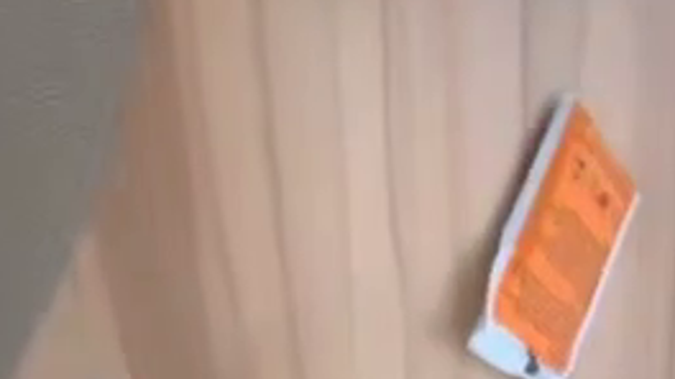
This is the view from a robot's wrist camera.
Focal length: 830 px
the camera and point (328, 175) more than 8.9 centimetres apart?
Yes.
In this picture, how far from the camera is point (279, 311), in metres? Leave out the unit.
0.198
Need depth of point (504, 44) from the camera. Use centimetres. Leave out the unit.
24.8
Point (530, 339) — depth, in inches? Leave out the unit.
10.4
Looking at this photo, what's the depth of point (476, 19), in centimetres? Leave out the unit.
23.8
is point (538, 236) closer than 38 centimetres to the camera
Yes.
